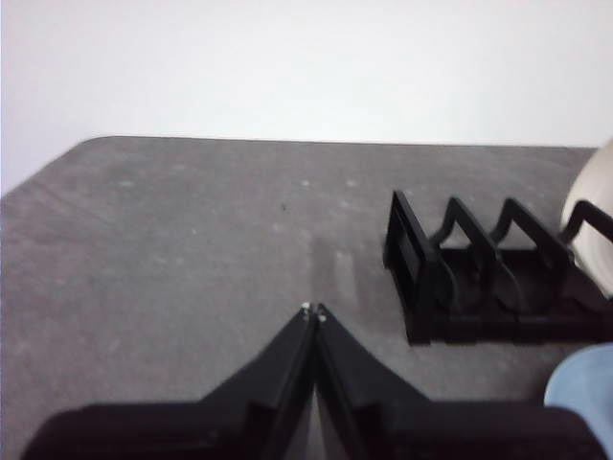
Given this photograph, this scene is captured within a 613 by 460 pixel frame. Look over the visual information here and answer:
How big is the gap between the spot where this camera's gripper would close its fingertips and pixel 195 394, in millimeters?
182

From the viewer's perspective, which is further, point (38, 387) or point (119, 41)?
point (119, 41)

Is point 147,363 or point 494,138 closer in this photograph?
point 147,363

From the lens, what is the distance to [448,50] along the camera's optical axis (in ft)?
2.410

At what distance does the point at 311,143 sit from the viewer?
2.527 feet

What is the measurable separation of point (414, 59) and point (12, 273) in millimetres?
650

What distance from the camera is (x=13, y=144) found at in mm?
760

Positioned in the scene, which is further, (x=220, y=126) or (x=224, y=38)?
(x=220, y=126)

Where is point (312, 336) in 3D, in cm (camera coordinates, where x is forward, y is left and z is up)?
(10.9, 0.0, -2.7)

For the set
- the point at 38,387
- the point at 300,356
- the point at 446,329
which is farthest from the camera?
the point at 446,329

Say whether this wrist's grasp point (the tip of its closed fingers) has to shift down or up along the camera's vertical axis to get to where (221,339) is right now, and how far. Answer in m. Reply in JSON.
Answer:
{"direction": "down", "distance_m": 0.054}

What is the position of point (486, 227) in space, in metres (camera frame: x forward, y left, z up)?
(0.510, -0.202, 0.004)

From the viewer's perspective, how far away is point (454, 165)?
696 mm

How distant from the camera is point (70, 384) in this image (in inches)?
11.11

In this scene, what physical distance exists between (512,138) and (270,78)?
45.8 centimetres

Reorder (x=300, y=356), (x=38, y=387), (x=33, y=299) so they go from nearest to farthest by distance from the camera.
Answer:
1. (x=300, y=356)
2. (x=38, y=387)
3. (x=33, y=299)

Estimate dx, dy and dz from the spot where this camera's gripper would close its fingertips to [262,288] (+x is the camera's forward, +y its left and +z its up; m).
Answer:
(0.248, 0.044, -0.024)

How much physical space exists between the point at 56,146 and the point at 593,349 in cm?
82.9

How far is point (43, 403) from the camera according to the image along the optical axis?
0.880ft

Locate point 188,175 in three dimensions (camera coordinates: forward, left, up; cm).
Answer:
(60.6, 17.5, 7.6)

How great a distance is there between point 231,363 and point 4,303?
19.9cm

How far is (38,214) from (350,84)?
51.1 cm

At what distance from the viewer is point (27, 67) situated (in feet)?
2.323

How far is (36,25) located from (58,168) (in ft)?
0.851

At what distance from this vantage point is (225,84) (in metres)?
0.741

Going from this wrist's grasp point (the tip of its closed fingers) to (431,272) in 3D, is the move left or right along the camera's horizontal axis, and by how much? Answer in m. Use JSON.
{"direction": "right", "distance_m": 0.081}

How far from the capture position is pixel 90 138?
76.7 cm
